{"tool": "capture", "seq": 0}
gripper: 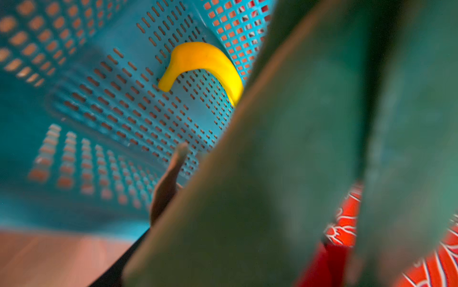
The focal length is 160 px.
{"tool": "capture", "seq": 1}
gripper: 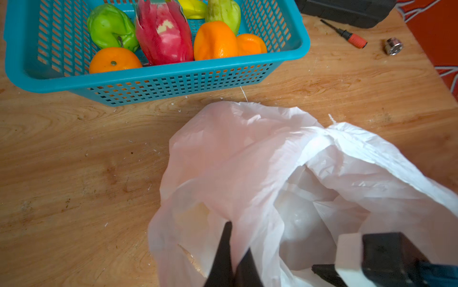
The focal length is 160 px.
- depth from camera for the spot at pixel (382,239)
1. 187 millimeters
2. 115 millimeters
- 2
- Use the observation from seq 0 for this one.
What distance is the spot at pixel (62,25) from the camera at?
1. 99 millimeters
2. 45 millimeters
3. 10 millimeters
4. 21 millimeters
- 1
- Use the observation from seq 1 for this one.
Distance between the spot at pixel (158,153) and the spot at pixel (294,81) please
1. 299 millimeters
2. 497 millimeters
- 1
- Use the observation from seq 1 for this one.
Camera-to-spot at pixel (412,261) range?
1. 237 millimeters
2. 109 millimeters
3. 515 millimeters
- 2
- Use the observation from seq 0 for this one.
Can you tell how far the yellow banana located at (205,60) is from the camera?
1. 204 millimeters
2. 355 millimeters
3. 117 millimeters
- 1
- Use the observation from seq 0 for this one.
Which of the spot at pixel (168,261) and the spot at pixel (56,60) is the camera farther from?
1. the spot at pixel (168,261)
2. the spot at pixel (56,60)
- 2
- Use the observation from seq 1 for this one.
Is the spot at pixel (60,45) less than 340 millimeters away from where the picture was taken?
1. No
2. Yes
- 2
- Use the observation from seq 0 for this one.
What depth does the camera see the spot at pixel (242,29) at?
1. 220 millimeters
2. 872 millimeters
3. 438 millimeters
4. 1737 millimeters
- 1
